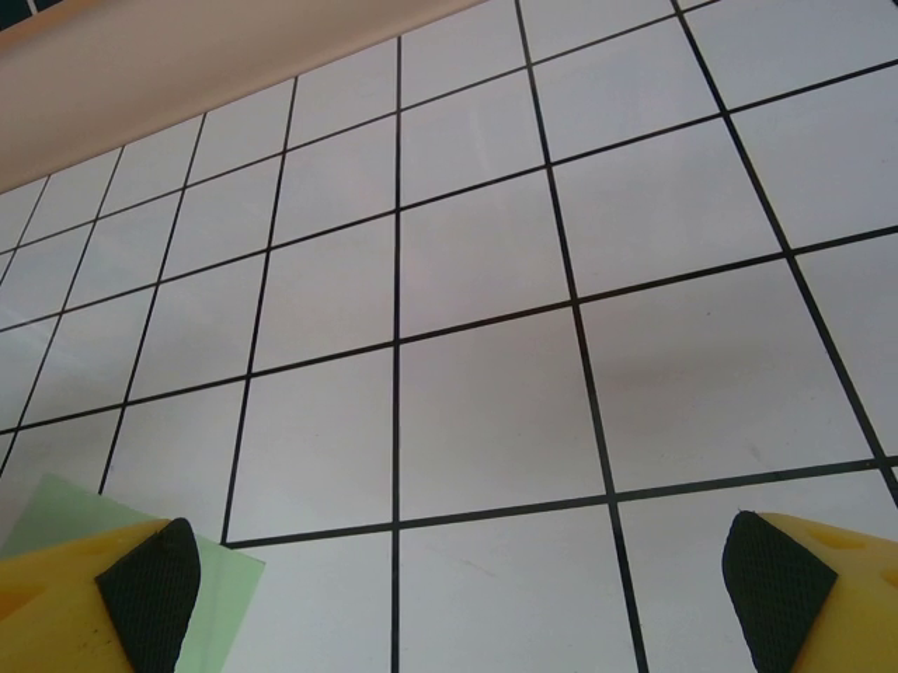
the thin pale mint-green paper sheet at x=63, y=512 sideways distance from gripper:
0.241 m left
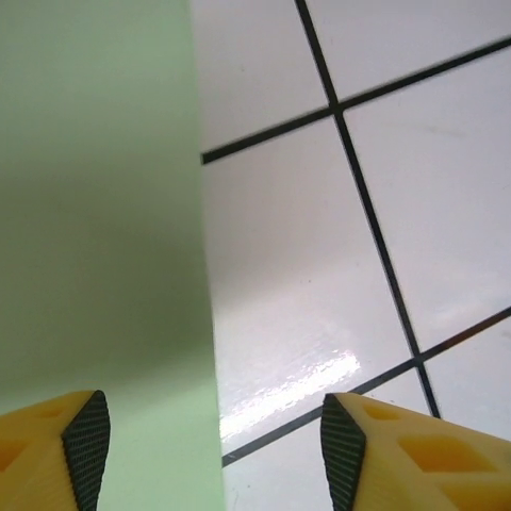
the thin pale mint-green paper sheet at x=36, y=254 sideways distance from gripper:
0.055 m left
